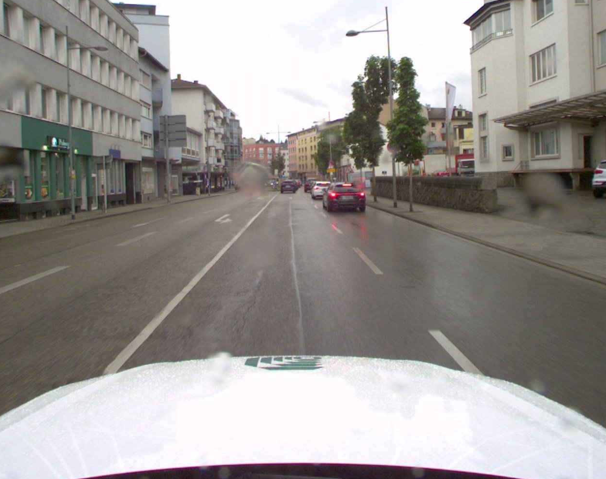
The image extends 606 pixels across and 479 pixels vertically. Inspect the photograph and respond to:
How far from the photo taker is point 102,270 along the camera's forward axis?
842 centimetres

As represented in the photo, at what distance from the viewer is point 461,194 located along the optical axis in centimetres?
1925

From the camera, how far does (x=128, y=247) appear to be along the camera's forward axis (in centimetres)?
1136

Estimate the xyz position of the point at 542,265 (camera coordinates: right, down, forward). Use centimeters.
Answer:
(417, 40, 862)

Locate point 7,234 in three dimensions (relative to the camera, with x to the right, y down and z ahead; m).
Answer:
(-11.27, -0.19, 17.30)

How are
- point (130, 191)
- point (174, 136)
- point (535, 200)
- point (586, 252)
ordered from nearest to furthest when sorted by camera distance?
point (586, 252), point (535, 200), point (130, 191), point (174, 136)

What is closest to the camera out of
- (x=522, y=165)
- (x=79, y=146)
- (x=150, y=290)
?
(x=150, y=290)

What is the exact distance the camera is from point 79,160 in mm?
27683

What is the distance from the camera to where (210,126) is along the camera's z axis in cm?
7102

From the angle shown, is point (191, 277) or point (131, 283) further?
point (191, 277)

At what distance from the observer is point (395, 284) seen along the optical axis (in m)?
7.22

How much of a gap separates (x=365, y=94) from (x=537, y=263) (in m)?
21.0

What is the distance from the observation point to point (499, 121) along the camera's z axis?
34623 millimetres

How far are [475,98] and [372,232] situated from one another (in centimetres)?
3130

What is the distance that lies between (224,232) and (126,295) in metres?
8.31

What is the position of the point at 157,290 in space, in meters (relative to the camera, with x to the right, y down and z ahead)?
(-2.11, 0.69, 6.78)

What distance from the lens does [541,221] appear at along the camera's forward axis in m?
14.4

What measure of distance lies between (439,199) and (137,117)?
26.8 m

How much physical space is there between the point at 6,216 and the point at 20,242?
9.06m

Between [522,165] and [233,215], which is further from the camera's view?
[522,165]

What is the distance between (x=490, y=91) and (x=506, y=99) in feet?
5.80

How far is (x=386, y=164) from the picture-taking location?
77176 mm
